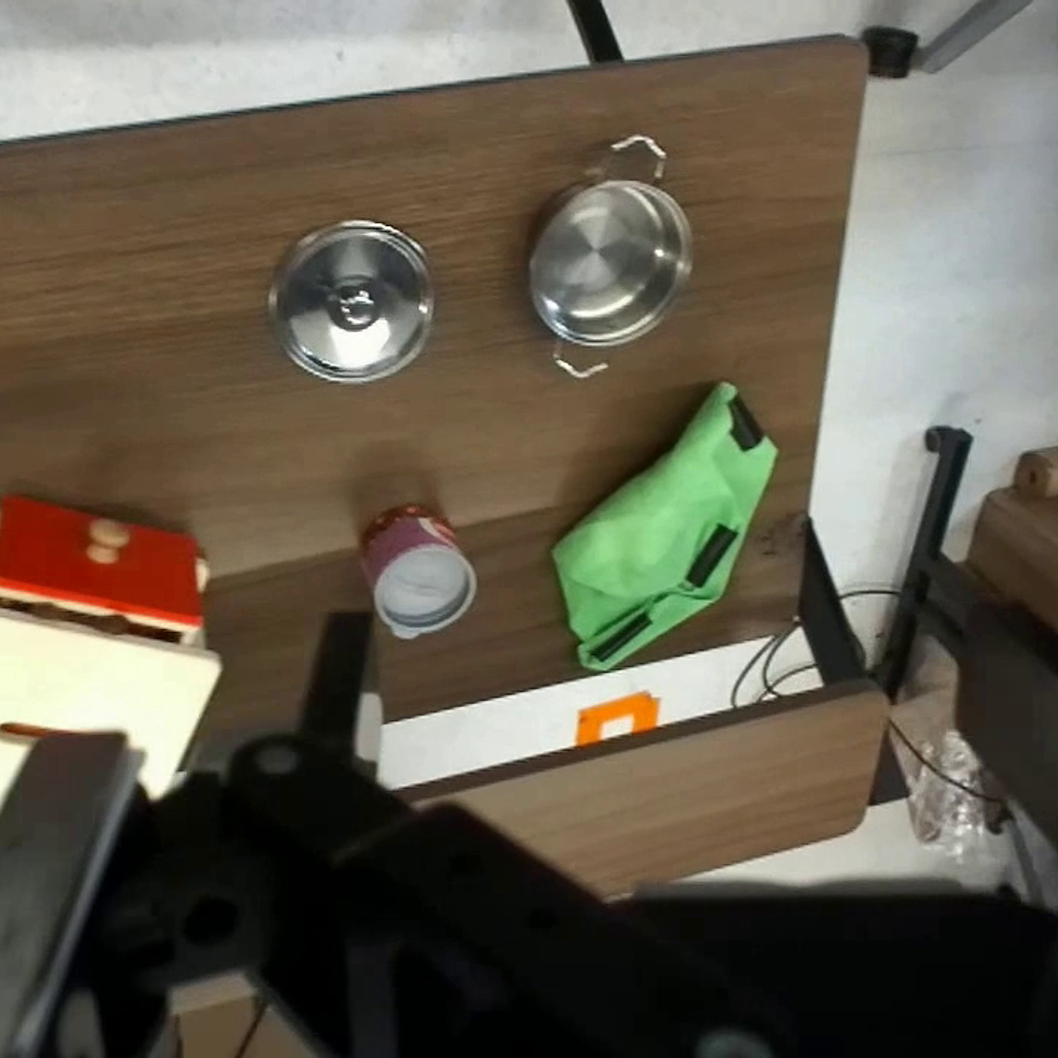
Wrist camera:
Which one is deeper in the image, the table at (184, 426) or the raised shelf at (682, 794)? the raised shelf
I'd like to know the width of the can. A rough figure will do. 0.06 m
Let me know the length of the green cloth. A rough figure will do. 0.20 m
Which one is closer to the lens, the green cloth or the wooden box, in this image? the wooden box
